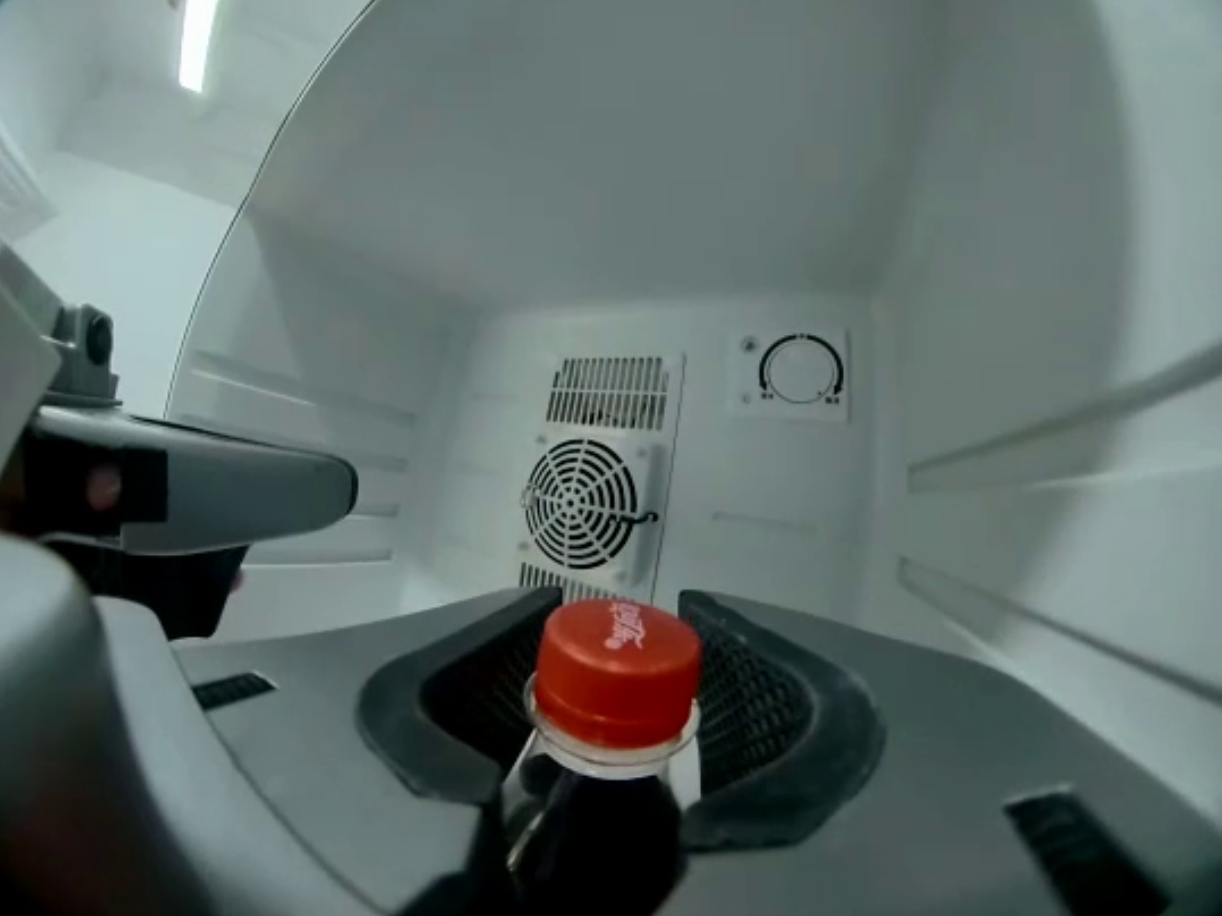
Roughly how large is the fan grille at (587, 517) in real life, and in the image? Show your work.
Actual size ≈ 8.7 cm
Opposite edges: (553, 448), (610, 562)
Size in the image = sqrt((610 - 553)^2 + (562 - 448)^2) = 127 px
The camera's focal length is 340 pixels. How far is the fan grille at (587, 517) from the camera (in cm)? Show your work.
Depth = focal length * actual size / size in the image = 340 * 8.7 / 127 = 23.3 cm
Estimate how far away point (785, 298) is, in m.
0.188
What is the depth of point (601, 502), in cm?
21.5
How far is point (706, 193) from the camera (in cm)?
13.1
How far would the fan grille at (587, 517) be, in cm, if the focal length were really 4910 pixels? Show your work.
Depth = focal length * actual size / size in the image = 4910 * 8.7 / 127 = 336.4 cm
